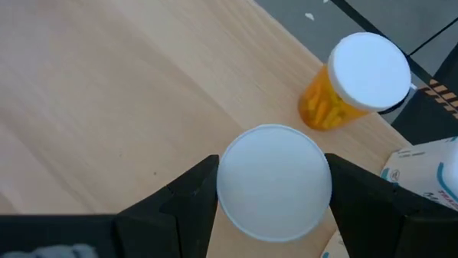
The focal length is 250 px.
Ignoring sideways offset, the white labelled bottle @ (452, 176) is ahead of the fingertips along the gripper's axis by 17 mm.
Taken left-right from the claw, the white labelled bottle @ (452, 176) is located 99 mm to the right.
